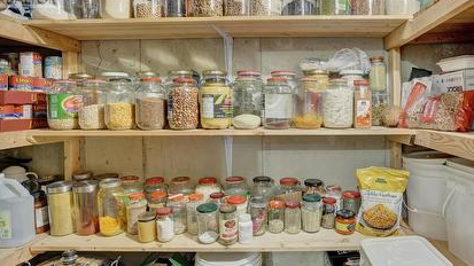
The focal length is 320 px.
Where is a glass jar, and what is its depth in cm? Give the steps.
Location: (215, 101)
Edge pixels: (214, 70), (217, 128)
Size in the image = √((217 − 214)² + (128 − 70)²) = 58 px
Real size ≈ 22.4 cm
Distance = focal length × real size ÷ size in the image = 320 × 22.4 ÷ 58 = 123.6 cm
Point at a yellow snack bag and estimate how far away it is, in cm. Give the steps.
Location: (380, 200)
Edge pixels: (375, 235), (385, 167)
Size in the image = √((385 − 375)² + (235 − 167)²) = 69 px
Real size ≈ 26.9 cm
Distance = focal length × real size ÷ size in the image = 320 × 26.9 ÷ 69 = 124.8 cm
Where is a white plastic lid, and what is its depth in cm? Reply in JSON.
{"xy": [405, 258], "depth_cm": 107.8}
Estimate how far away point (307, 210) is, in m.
1.30
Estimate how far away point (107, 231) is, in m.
1.30
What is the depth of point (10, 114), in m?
1.25
